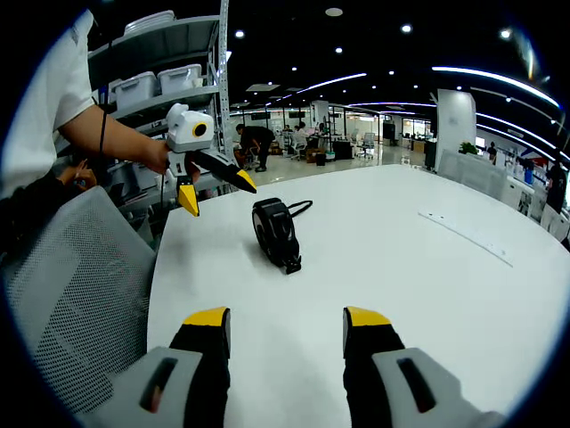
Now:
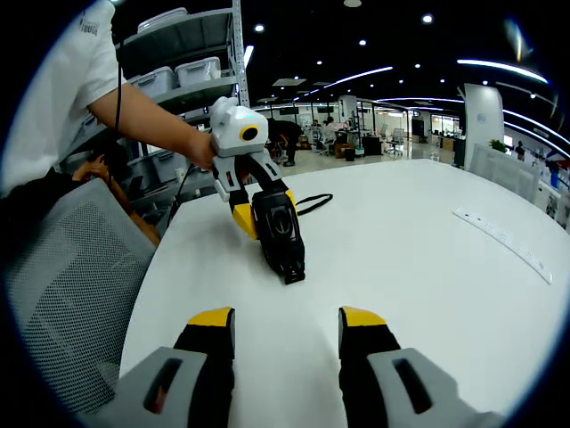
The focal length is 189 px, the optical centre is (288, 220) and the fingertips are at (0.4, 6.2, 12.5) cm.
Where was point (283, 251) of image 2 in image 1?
[282, 248]
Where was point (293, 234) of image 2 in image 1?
[290, 235]
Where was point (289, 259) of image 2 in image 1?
[288, 255]
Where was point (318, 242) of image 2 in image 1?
[304, 244]
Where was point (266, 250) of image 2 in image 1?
[268, 248]
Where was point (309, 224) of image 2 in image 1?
[298, 227]
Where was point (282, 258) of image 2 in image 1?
[281, 254]
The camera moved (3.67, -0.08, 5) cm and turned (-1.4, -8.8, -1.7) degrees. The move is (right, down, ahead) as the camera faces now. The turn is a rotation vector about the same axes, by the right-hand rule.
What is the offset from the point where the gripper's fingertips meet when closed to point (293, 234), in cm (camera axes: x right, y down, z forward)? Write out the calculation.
Same point in image 1: (290, 235)
Lens distortion: small
With the camera's turn undone = (290, 235) rotated by (1.4, 8.8, 1.7) degrees = (319, 231)
Shift in x = 319 - 293 = 26 px
Pixels from centre = 319 - 288 = 31 px
Depth = (focal length * move right - pixels from centre * move ahead) / shift = (189 * 3.67 - 31 * 5) / 26 = (693.63 - 155) / 26 = 538.63 / 26 = 20.7 cm
Right of the camera = (x - centre x) * depth / focal length = (293 - 288) * 20.7 / 189 = 0.5 cm
Down from the camera = (y - centre y) * depth / focal length = (234 - 220) * 20.7 / 189 = 1.5 cm
From the fingertips = (right, down, depth) - fingertips = (0.5, 1.5, 20.7) - (0.4, 6.2, 12.5) = (0.1, -4.7, 8.2) cm
Between the fingers? no
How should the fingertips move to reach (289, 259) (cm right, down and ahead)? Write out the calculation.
Same point in image 1: (288, 255)
Lens distortion: small
With the camera's turn undone = (288, 255) rotated by (1.4, 8.8, 1.7) degrees = (316, 251)
Shift in x = 316 - 289 = 27 px
Pixels from centre = 316 - 288 = 28 px
Depth = (focal length * move right - pixels from centre * move ahead) / shift = (189 * 3.67 - 28 * 5) / 27 = (693.63 - 140) / 27 = 553.63 / 27 = 20.5 cm
Right of the camera = (x - centre x) * depth / focal length = (289 - 288) * 20.5 / 189 = 0.1 cm
Down from the camera = (y - centre y) * depth / focal length = (259 - 220) * 20.5 / 189 = 4.2 cm
From the fingertips = (right, down, depth) - fingertips = (0.1, 4.2, 20.5) - (0.4, 6.2, 12.5) = (-0.3, -2.0, 8.0) cm
Between the fingers? no
